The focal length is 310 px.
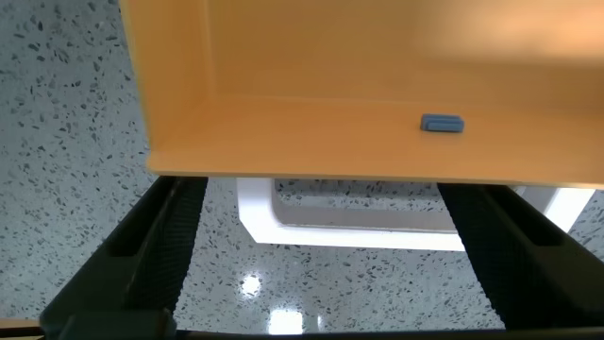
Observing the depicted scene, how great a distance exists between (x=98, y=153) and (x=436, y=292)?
21.9 cm

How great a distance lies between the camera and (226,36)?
121mm

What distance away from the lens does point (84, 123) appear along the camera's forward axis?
5.88 inches

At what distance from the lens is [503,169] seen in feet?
0.291

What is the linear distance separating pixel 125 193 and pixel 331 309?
0.152 metres

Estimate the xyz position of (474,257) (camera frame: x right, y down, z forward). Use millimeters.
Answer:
(55, 27, 93)

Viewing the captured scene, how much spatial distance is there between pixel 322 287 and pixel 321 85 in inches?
5.29

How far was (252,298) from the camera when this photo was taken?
0.206 meters

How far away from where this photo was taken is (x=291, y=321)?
0.217 m

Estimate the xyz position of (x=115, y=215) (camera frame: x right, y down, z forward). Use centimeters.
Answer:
(-10.5, 2.7, 17.5)

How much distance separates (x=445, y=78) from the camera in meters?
0.127

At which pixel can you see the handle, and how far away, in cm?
(349,227), 13.7 cm

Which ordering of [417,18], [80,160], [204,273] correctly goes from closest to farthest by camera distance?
[417,18], [80,160], [204,273]

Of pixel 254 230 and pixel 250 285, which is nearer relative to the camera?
pixel 254 230

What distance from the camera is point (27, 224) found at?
0.179 meters

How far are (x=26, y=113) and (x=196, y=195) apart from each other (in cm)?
11.3

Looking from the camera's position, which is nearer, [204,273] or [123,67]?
[123,67]

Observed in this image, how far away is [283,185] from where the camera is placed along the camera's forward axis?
164 mm
